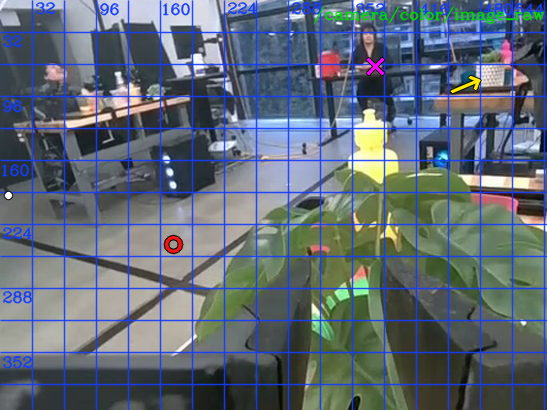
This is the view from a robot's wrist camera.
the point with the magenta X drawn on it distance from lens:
13.2 feet
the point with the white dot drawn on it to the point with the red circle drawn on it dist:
9.5 feet
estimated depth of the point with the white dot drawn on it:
15.3 feet
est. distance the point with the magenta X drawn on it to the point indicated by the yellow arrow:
7.7 feet
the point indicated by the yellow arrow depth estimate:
6.0 feet
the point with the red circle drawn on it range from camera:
9.3 feet
